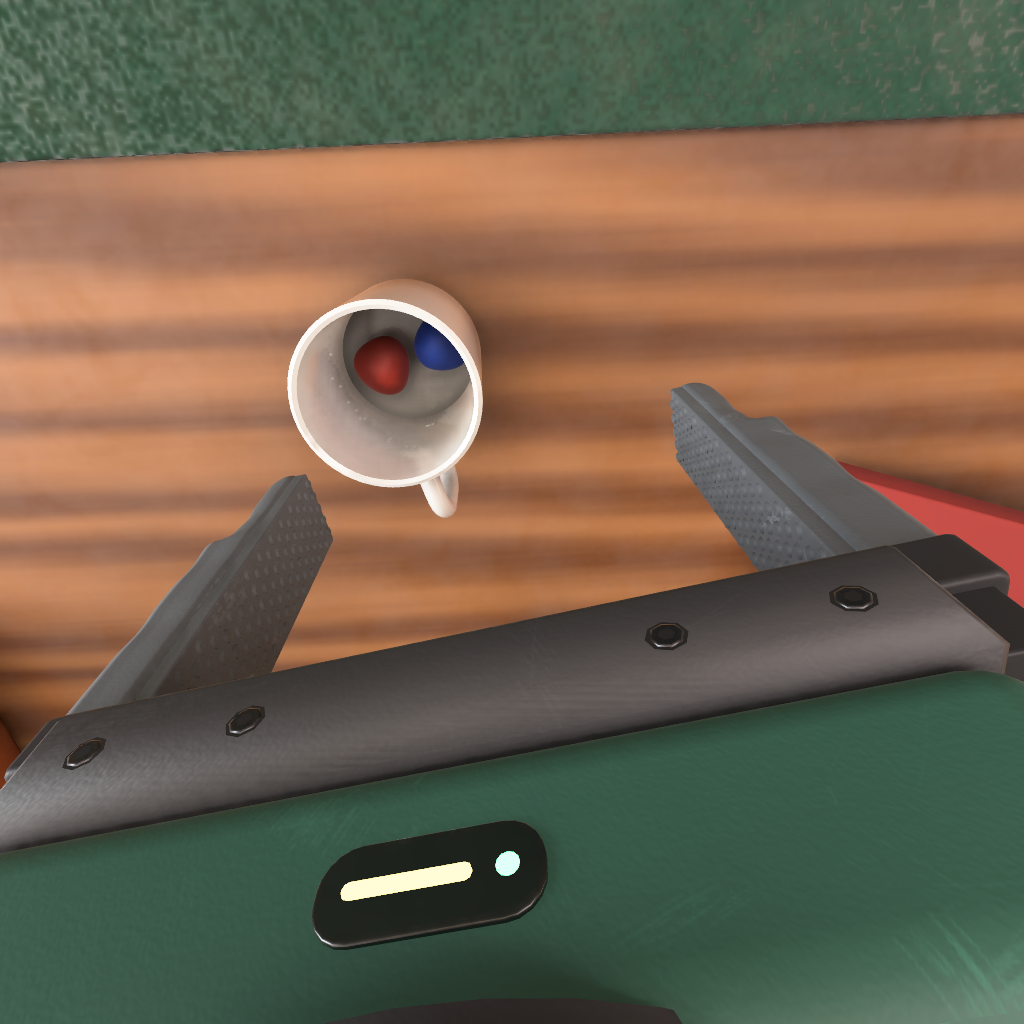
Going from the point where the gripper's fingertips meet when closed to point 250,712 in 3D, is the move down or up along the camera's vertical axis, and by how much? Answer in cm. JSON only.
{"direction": "down", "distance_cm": 3.8}

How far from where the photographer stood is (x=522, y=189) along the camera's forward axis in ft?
1.076

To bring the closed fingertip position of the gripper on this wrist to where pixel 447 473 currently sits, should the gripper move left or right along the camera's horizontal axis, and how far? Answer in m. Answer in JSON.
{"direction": "left", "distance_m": 0.033}

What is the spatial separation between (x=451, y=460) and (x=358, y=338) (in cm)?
11.4

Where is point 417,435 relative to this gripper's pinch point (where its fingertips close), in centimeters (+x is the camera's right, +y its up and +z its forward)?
(-4.9, 3.1, 16.8)

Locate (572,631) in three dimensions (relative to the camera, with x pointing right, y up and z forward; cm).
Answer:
(0.7, -1.4, 7.3)

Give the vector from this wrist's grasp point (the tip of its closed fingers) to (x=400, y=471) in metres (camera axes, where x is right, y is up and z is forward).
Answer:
(-0.051, 0.007, 0.125)

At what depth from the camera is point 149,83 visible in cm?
29.6

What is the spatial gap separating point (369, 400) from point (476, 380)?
119mm

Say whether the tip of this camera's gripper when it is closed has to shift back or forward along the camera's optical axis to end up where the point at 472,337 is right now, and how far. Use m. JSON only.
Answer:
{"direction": "forward", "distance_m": 0.130}

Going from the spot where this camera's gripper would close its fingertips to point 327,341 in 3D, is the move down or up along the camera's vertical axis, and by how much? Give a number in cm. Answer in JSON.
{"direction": "up", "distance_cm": 7.5}

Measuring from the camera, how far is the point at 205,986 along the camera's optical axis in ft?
0.148

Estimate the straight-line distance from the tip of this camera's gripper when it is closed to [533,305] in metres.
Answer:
0.203

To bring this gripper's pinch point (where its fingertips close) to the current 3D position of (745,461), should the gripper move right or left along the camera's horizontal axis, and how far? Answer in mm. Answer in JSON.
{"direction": "right", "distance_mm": 54}

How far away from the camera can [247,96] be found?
30.0 centimetres

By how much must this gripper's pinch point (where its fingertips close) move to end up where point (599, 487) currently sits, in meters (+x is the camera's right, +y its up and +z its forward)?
(0.065, 0.003, 0.227)

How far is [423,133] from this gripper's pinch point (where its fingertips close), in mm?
223

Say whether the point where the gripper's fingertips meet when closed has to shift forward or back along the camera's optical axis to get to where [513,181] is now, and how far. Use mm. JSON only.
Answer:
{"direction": "forward", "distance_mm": 141}

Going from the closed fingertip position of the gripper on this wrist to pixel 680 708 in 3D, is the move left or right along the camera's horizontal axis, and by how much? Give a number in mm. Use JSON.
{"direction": "right", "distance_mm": 22}

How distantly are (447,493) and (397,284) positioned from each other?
11.4cm
